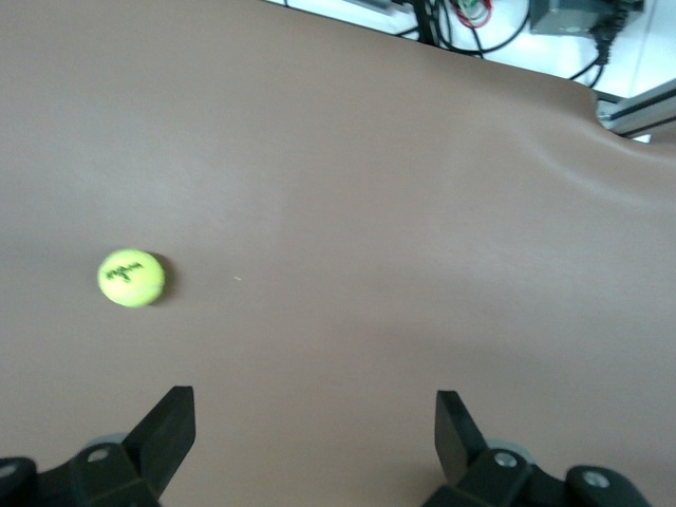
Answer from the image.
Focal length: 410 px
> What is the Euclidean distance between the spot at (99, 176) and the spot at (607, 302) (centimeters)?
About 69.9 centimeters
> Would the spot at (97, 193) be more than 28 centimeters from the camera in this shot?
Yes
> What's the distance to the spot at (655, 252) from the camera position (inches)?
About 22.2 inches
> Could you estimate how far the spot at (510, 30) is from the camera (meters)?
About 0.551 meters
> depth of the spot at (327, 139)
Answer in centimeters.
About 53.1 centimeters
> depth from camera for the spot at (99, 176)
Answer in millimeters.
About 517 millimeters
